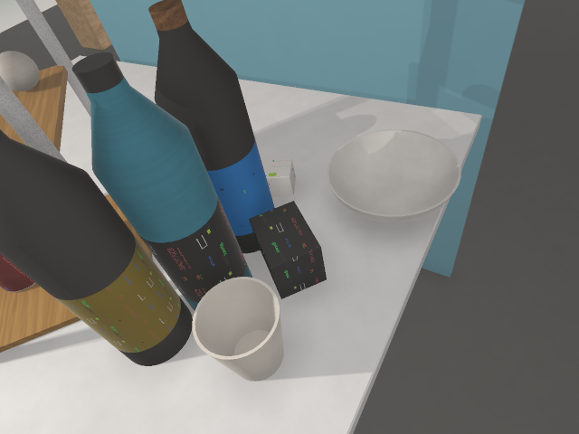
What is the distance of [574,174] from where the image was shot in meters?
1.406

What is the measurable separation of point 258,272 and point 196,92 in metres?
0.248

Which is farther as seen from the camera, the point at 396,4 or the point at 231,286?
the point at 396,4

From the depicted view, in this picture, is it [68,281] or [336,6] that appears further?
[336,6]

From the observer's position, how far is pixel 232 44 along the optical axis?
0.984 meters

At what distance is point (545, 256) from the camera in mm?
1207

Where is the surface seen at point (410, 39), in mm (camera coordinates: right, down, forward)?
(237, -349, 746)

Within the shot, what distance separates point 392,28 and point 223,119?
53.1 centimetres

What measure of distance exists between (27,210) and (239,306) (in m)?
0.222

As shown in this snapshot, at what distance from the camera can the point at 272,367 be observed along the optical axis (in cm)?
39.9

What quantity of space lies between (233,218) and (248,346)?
15.5cm

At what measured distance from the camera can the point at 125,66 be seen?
1.038m

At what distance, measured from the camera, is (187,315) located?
462 mm

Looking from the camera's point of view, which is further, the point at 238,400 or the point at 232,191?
the point at 232,191

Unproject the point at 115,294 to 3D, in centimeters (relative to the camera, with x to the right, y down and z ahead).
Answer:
(-15.8, 7.0, 34.5)

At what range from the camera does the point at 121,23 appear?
1.144 m

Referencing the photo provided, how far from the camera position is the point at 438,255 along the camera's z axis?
1165mm
